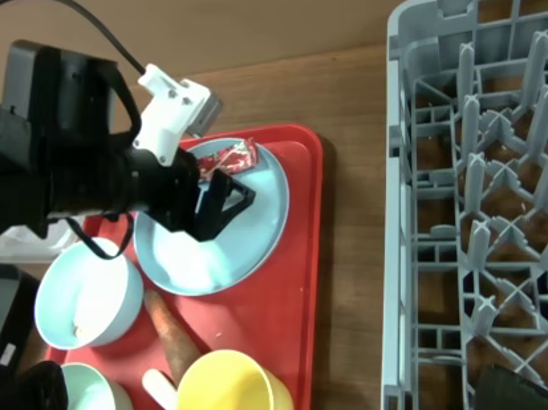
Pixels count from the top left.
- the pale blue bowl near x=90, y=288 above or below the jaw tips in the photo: above
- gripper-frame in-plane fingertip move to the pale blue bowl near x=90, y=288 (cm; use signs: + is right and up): [-20, -19]
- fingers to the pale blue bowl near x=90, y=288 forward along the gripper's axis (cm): 33
